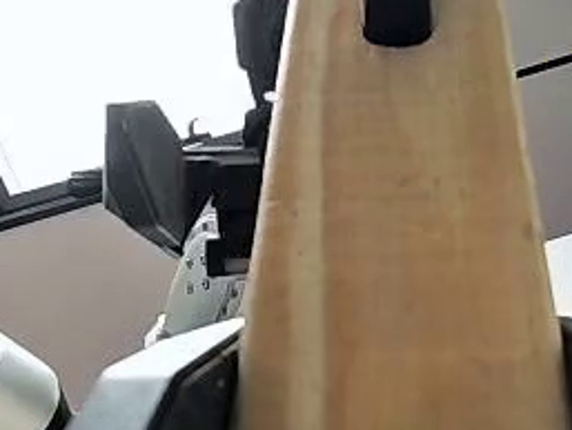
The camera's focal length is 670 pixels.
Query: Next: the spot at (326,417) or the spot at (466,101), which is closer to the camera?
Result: spot at (326,417)
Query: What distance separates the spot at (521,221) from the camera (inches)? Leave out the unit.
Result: 4
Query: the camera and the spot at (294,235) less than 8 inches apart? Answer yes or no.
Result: Yes
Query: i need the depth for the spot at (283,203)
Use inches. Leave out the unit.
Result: 4
